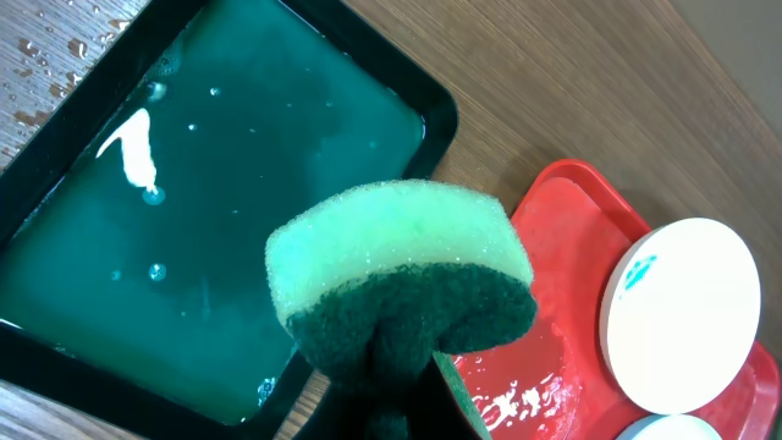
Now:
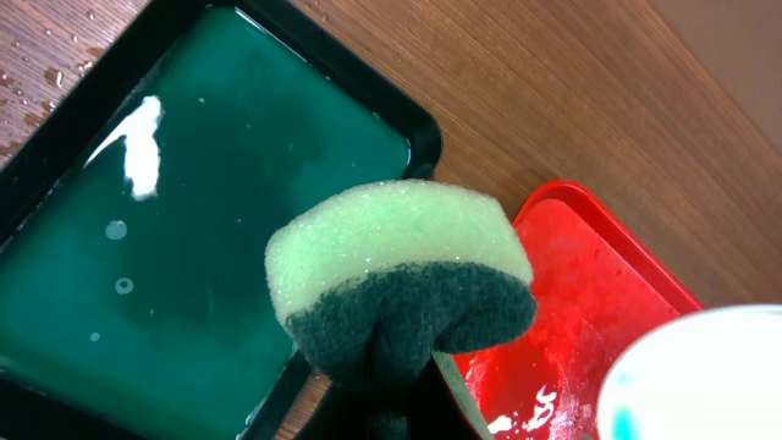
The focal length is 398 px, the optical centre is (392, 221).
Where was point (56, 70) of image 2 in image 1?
[79, 41]
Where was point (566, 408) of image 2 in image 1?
[571, 381]
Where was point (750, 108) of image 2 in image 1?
[752, 91]
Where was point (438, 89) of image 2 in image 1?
[451, 68]
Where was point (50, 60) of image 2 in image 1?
[74, 31]
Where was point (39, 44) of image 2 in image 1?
[62, 15]
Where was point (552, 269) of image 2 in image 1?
[560, 246]
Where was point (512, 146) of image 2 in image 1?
[522, 124]
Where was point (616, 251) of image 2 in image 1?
[621, 229]
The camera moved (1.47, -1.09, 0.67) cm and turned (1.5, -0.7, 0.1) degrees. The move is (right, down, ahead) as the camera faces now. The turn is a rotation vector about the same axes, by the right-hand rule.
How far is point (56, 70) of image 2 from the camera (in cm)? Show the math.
Same point in image 1: (79, 41)
Lens distortion: small
With the camera's turn undone = (79, 41) rotated by (-1.5, 0.7, -0.1) degrees = (90, 56)
Parallax in x = 90 - 56 = 34 px
Pixels from centre = 90 - 392 = -302 px
Depth = (focal length * move right - pixels from centre * move ahead) / parallax = (398 * 1.47 - (-302) * 0.67) / 34 = (585.06 - (-202.34)) / 34 = 787.4 / 34 = 23.2 cm
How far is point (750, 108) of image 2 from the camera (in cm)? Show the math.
Same point in image 1: (752, 91)
Lens distortion: small
With the camera's turn undone = (752, 91) rotated by (-1.5, 0.7, -0.1) degrees = (758, 100)
Parallax in x = 758 - 750 = 8 px, too small to triangulate
Depth ≈ 43.9 cm
